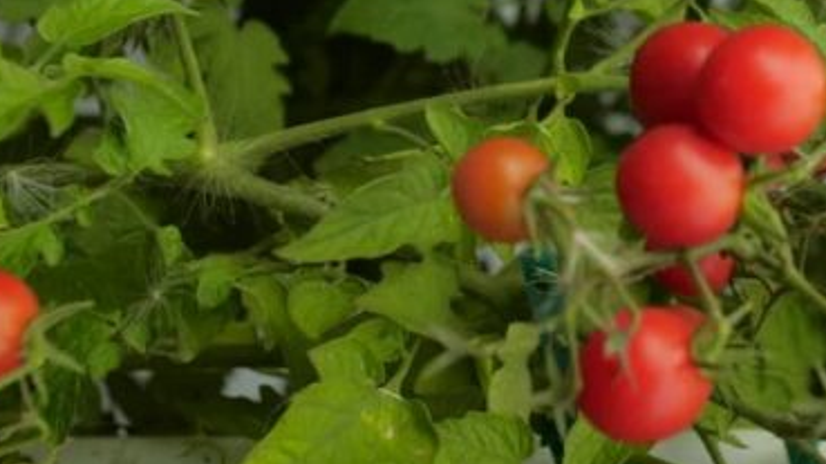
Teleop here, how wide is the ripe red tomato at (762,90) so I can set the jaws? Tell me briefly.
I'd put it at 1.0 inches.
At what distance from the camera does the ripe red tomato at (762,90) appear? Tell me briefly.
That's 21.5 inches.
